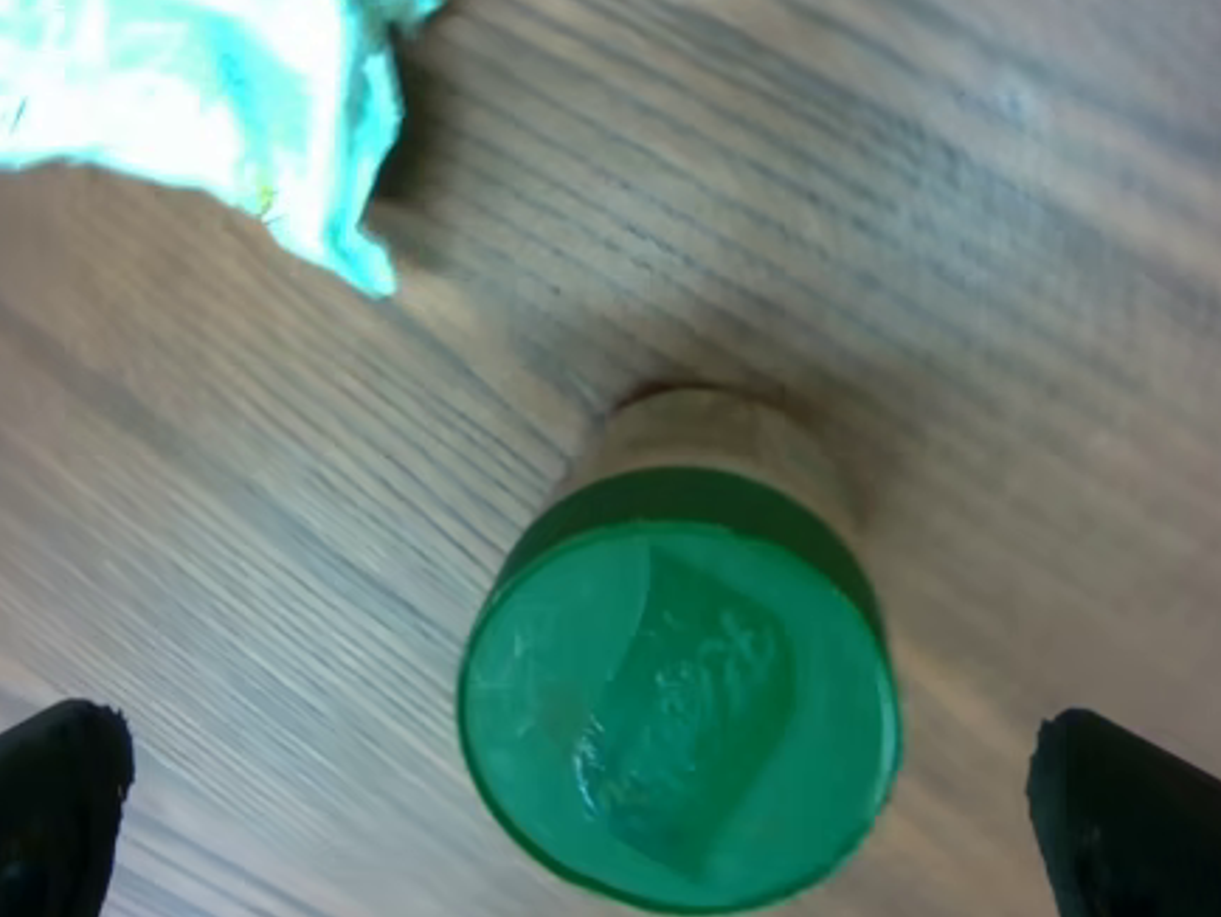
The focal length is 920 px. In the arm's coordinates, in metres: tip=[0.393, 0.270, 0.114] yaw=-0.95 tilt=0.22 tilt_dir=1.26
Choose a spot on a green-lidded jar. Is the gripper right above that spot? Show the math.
Green-lidded jar: pixel (682, 727)
Going straight down, the gripper lands at: (629, 605)
Error right in the image ≈ 0.008 m
Error up in the image ≈ -0.018 m
Image right, in the arm's axes = (cos(yaw), sin(yaw)) = (cos(-0.95), sin(-0.95)) = (0.582, -0.813)
Image up, in the arm's axes = (-sin(yaw), cos(yaw)) = (0.813, 0.582)
Move = error right * image right + error up * image up = 0.008 * (0.582, -0.813) + (-0.018) * (0.813, 0.582) = (-0.010, -0.017) m
Target = tip + move = (0.393, 0.270) + (-0.010, -0.017) = (0.383, 0.253) m
Distance to move = sqrt((-0.010)^2 + (-0.017)^2) = 0.01972 m
Lined up (within 0.02 m)? 0.01972 < 0.02, so yes
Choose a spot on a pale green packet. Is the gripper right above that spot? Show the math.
Pale green packet: pixel (170, 40)
Going straight down, the gripper lands at: (629, 605)
Error right in the image ≈ -0.095 m
Error up in the image ≈ 0.084 m
Image right, in the arm's axes = (cos(yaw), sin(yaw)) = (cos(-0.95), sin(-0.95)) = (0.582, -0.813)
Image up, in the arm's axes = (-sin(yaw), cos(yaw)) = (0.813, 0.582)
Move = error right * image right + error up * image up = -0.095 * (0.582, -0.813) + 0.084 * (0.813, 0.582) = (0.013, 0.126) m
Target = tip + move = (0.393, 0.270) + (0.013, 0.126) = (0.406, 0.396) m
Distance to move = sqrt(0.013^2 + 0.126^2) = 0.127 m
Lined up (within 0.02 m)? 0.127 >= 0.02, so no
